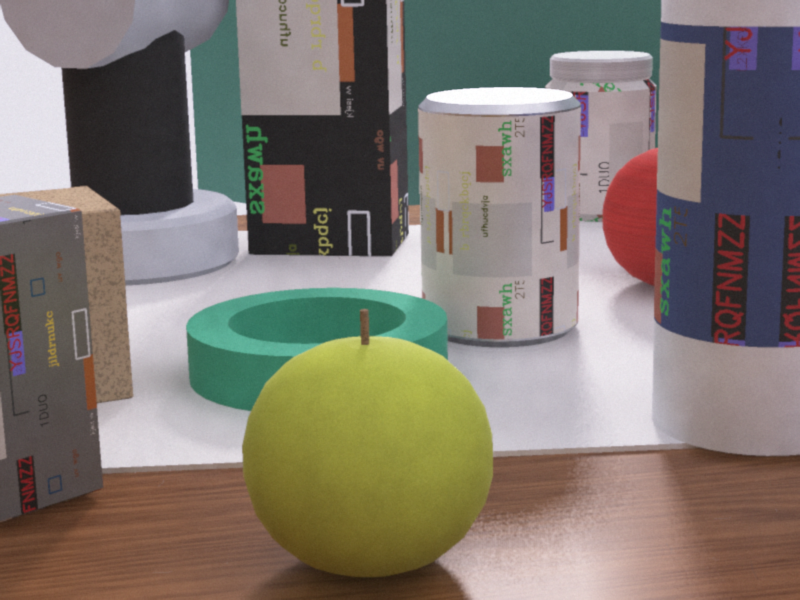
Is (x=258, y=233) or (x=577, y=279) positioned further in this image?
(x=258, y=233)

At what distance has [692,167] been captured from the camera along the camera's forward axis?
49.3 cm

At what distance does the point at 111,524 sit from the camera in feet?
1.516

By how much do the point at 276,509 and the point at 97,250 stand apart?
0.660 feet

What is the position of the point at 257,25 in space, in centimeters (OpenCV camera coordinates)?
(-8.1, -15.6, 80.7)

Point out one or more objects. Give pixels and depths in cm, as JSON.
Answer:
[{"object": "can", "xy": [501, 213], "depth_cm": 62.3}]

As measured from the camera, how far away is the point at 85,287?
46.7cm

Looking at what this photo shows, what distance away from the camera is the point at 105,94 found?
769 mm

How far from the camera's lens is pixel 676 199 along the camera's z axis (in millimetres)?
502

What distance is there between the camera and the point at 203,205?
0.809 m

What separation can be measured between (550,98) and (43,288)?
26.7 centimetres

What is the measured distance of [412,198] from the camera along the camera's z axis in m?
5.494

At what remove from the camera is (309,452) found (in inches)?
15.27

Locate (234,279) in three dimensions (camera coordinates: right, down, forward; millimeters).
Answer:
(-91, -11, 782)

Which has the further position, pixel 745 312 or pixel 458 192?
pixel 458 192

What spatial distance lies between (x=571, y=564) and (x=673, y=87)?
175 millimetres

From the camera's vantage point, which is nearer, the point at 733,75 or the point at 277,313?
the point at 733,75

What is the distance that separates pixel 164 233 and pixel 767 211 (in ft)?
1.254
